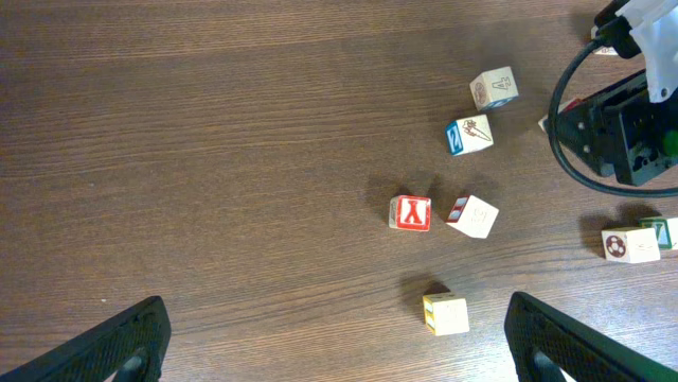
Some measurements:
**Horizontally in the camera view, the space between the red-faced cube located at (410,207) and the pale block located at (629,243) lies on which side of the red-faced cube located at (410,207), left or right?**
Right.

**Listing them right to left as the camera sees them, which should I name first, the red-faced cube located at (410,207) or the pale block located at (629,243)?**
The pale block.

